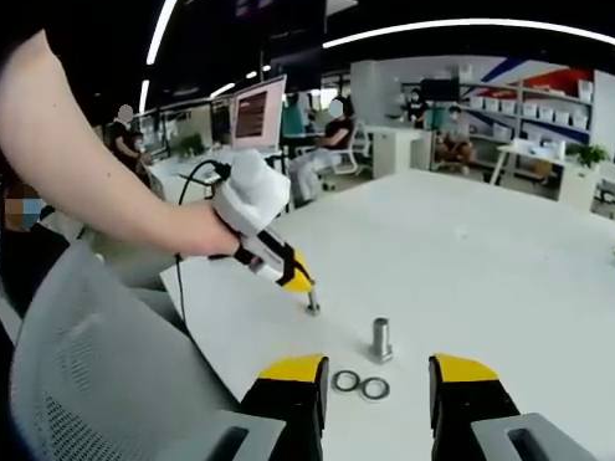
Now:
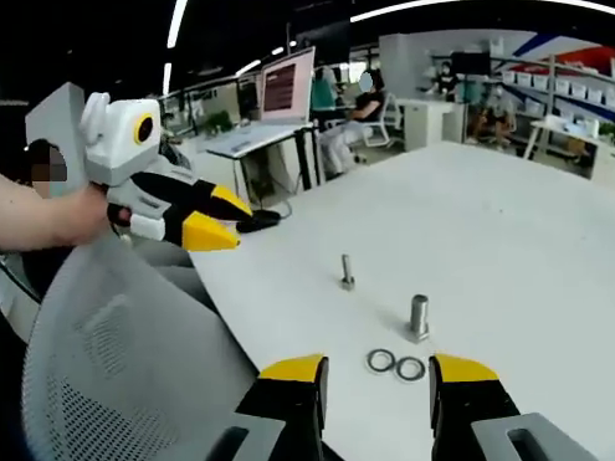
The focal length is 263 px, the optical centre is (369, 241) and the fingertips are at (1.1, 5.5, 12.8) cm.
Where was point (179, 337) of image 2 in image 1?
[153, 357]
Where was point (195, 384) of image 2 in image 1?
[170, 403]
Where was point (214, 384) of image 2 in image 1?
[186, 405]
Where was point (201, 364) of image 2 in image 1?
[174, 385]
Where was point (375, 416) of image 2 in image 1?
[344, 433]
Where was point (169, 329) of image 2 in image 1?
[144, 349]
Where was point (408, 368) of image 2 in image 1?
[373, 388]
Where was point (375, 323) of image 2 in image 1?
[340, 346]
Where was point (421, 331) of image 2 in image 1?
[384, 352]
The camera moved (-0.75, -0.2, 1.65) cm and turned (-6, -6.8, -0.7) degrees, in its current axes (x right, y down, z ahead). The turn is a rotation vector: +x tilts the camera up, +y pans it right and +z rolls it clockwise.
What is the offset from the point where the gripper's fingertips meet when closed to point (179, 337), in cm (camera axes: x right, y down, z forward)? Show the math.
In image 1: (153, 357)
Lens distortion: too large to triangulate
Depth ≈ 23.6 cm
Right of the camera ≈ -22.6 cm
Down from the camera ≈ 11.5 cm
From the fingertips = (right, down, depth) - fingertips = (-22.6, 11.5, 23.6) - (1.1, 5.5, 12.8) = (-23.7, 6.0, 10.8) cm
Between the fingers? no
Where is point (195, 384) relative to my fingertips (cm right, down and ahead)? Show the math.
In image 1: (170, 403)
Lens distortion: too large to triangulate
Depth ≈ 20.7 cm
Right of the camera ≈ -19.0 cm
Down from the camera ≈ 15.6 cm
From the fingertips = (right, down, depth) - fingertips = (-19.0, 15.6, 20.7) - (1.1, 5.5, 12.8) = (-20.1, 10.1, 7.9) cm
Between the fingers? no
